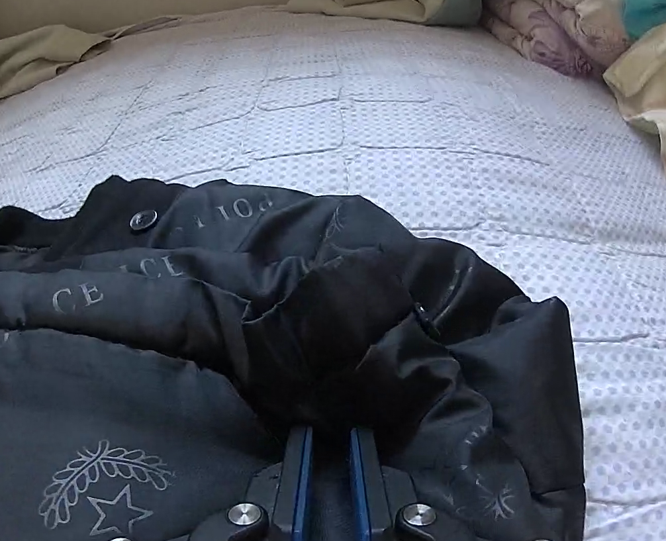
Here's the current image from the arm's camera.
[INFO] pixel (613, 245) depth: 19.8cm
[INFO] closest between pixel (251, 401) and pixel (111, 240): pixel (251, 401)
[INFO] pixel (167, 472)/pixel (251, 409) closer to camera: pixel (167, 472)
[INFO] pixel (1, 334) depth (from camera): 10.8cm
[INFO] pixel (525, 318) camera depth: 12.4cm
[INFO] 3D dist pixel (111, 240) to pixel (251, 401): 12.2cm
[INFO] distance pixel (613, 245) to pixel (1, 334): 29.5cm
